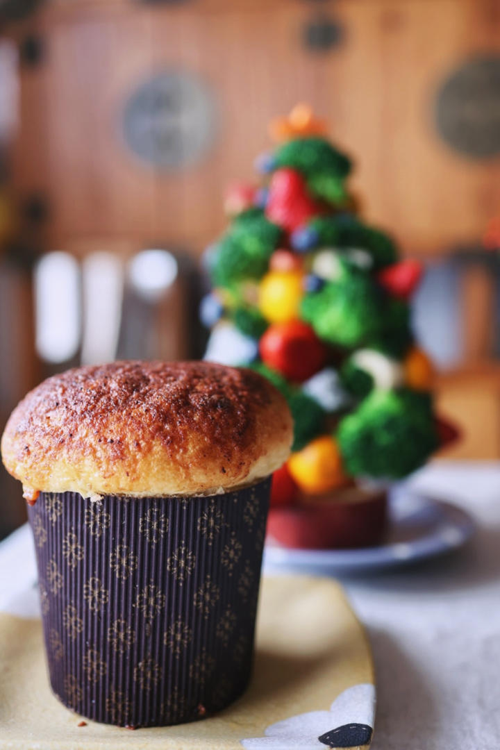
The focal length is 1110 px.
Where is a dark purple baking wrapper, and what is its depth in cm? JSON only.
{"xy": [148, 601], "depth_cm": 36.7}
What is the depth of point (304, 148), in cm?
52.8
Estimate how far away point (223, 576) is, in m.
0.374
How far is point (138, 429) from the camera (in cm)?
35.5
